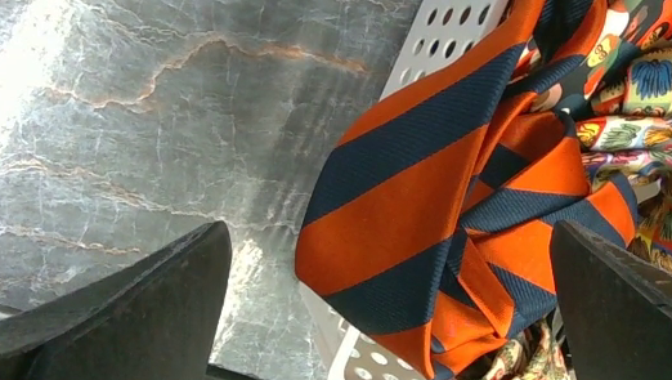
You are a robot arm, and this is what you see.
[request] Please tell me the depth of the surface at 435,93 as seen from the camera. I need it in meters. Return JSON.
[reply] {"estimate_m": 0.160}
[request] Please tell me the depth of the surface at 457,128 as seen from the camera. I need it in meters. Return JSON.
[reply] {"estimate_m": 0.151}
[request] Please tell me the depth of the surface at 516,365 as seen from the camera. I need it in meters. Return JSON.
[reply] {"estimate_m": 0.255}
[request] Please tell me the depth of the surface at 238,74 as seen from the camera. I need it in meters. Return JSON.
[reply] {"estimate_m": 0.252}
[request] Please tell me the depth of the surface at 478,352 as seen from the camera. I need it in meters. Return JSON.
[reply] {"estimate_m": 0.210}
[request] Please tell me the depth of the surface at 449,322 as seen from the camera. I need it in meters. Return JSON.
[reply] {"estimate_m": 0.199}
